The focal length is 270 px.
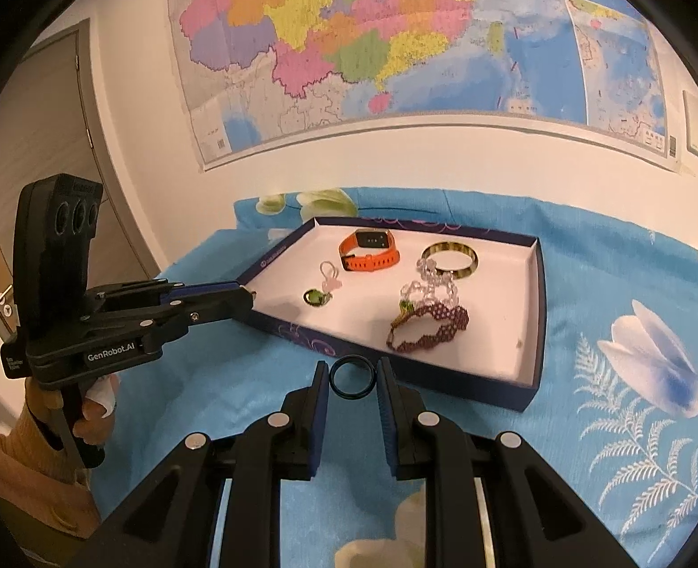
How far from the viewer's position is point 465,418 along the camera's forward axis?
14.6 cm

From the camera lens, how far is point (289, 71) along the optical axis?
1.108ft

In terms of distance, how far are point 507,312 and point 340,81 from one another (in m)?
0.372

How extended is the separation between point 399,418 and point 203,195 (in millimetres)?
784

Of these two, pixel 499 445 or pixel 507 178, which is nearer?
pixel 499 445

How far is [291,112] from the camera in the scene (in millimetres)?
390

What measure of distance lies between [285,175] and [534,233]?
0.429m

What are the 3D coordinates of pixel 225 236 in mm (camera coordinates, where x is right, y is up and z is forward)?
(-249, 98, 506)

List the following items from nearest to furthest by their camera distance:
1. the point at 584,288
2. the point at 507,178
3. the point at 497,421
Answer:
the point at 497,421, the point at 584,288, the point at 507,178

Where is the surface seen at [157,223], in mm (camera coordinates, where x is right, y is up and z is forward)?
(-860, 288, 985)

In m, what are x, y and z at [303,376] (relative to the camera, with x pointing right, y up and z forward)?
(-0.036, -0.072, 0.203)

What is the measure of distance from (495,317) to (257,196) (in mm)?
522

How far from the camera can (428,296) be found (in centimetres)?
23.9

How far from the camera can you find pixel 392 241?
11.85 inches

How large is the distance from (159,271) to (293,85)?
4.015 ft

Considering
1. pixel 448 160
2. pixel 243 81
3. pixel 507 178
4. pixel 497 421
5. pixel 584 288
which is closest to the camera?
pixel 497 421

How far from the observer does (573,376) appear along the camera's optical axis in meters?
0.141

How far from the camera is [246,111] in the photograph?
42.7 centimetres

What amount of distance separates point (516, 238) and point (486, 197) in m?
0.090

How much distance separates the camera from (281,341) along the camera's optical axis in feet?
0.786

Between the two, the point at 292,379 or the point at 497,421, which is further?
the point at 292,379

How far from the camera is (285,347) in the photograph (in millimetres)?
233

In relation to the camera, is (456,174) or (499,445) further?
(456,174)
